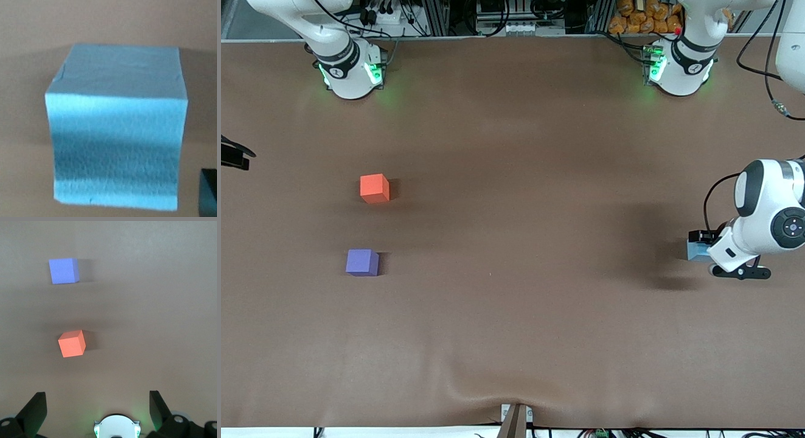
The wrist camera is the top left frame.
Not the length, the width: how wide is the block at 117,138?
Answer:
Approx. 0.054 m
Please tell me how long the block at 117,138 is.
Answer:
Approx. 0.079 m
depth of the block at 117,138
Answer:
Approx. 0.141 m
